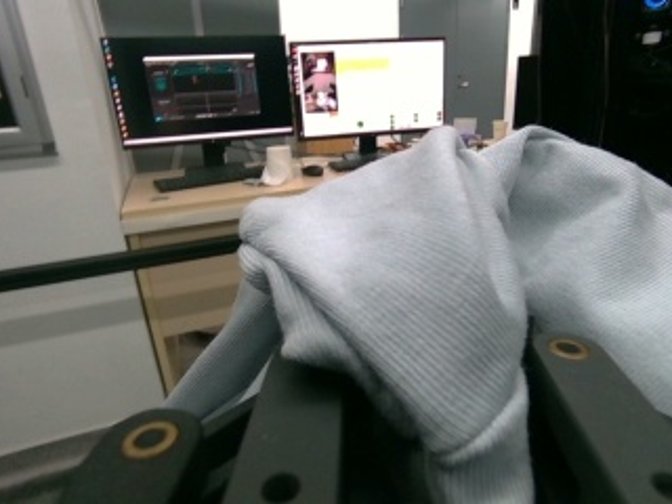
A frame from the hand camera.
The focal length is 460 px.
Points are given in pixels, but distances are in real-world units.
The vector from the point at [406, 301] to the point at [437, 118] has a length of 1.94 m.
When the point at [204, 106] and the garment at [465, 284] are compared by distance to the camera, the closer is the garment at [465, 284].
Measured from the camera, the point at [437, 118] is 1.87 m away.
